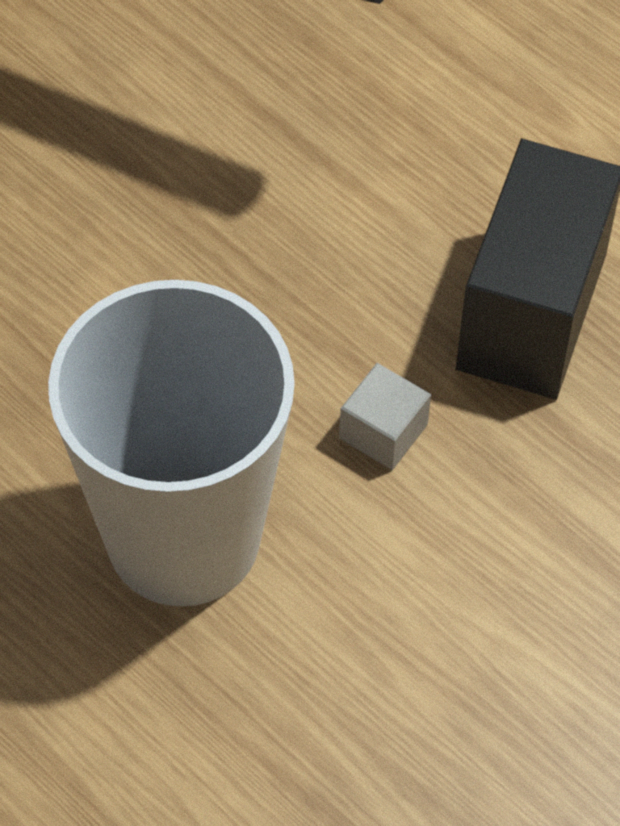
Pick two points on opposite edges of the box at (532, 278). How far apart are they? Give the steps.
Physical size ≈ 8.5 cm
Endpoints: (498, 381), (575, 153)
Apparent size = √((575 − 498)² + (381 − 153)²) = 241 px
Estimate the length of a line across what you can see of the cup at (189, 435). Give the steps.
Physical size ≈ 7.2 cm
Endpoints: (78, 480), (293, 394)
Apparent size = √((293 − 78)² + (480 − 394)²) = 232 px
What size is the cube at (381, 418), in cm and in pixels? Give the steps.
Physical size ≈ 3.0 cm
Endpoints: (362, 451), (405, 380)
Apparent size = √((405 − 362)² + (451 − 380)²) = 83 px
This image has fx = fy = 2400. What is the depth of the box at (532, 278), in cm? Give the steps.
Distance = focal length × physical size ÷ apparent size = 2400 × 8.5 ÷ 241 = 84.6 cm
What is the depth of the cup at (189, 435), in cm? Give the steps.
Distance = focal length × physical size ÷ apparent size = 2400 × 7.2 ÷ 232 = 74.5 cm
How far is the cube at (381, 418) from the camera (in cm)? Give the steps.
Distance = focal length × physical size ÷ apparent size = 2400 × 3.0 ÷ 83 = 86.7 cm
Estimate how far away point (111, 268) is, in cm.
87.4
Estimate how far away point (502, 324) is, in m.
0.818
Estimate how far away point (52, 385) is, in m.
0.729
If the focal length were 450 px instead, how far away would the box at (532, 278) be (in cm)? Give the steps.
Distance = focal length × physical size ÷ apparent size = 450 × 8.5 ÷ 241 = 15.9 cm
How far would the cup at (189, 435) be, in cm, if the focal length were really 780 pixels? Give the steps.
Distance = focal length × physical size ÷ apparent size = 780 × 7.2 ÷ 232 = 24.2 cm
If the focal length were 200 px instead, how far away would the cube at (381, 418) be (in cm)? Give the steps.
Distance = focal length × physical size ÷ apparent size = 200 × 3.0 ÷ 83 = 7.2 cm
